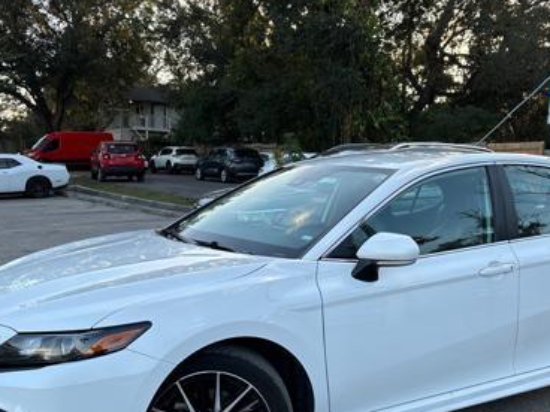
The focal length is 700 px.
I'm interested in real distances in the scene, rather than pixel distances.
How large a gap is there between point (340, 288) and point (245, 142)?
3784 centimetres

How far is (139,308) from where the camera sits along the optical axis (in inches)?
117

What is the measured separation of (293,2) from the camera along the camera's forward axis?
92.9ft

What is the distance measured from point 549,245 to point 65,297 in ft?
9.08

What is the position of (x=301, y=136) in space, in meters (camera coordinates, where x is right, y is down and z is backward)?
(1.24, -3.22, -32.92)

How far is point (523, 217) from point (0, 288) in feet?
9.59

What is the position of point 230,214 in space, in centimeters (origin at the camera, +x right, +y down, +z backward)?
(-27, 5, -429)

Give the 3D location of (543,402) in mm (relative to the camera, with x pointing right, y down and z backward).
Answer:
(1759, 1289, -4467)

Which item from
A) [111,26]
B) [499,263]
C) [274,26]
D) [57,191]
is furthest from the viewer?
[111,26]

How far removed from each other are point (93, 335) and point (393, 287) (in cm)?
148

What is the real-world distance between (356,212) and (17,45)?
41.7 m

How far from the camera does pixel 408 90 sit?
32.8 m

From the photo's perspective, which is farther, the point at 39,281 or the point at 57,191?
the point at 57,191

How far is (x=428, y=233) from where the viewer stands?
380 centimetres

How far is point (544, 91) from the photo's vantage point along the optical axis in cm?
2862

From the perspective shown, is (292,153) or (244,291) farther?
(292,153)

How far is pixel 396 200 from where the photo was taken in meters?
3.76

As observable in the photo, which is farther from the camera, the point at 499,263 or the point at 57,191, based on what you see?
the point at 57,191

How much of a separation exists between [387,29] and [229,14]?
1259cm

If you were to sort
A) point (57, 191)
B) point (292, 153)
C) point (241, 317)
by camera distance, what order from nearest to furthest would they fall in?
point (241, 317), point (292, 153), point (57, 191)

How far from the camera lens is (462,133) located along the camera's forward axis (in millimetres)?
28475

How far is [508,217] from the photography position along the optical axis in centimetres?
409

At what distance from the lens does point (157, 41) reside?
4443 cm
